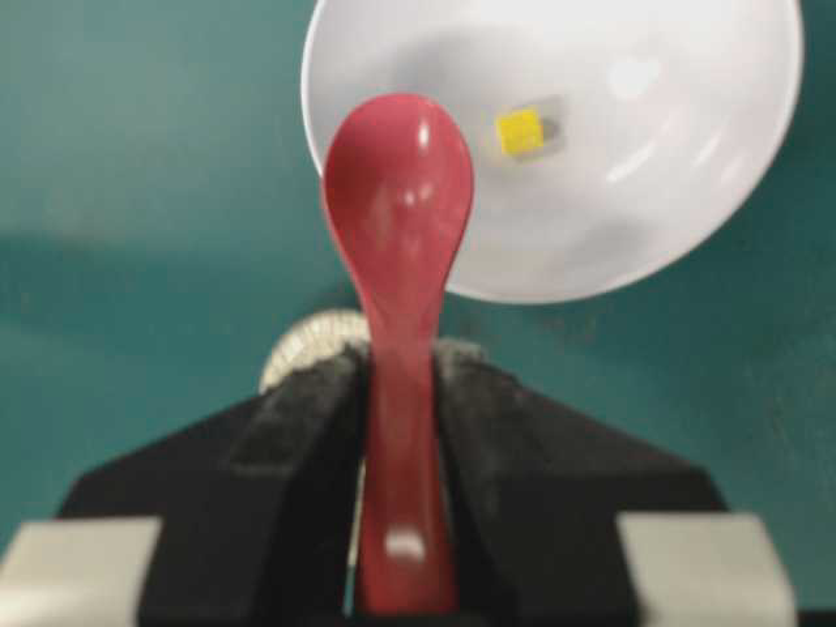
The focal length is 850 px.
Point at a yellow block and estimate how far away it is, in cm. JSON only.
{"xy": [517, 129], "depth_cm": 30.8}
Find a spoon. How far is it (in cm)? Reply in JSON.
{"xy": [387, 234], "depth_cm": 17.1}
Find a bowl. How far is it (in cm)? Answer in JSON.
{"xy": [662, 98], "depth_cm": 30.0}
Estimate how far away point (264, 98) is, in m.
0.360
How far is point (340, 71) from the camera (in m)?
0.285
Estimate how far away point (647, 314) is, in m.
0.300
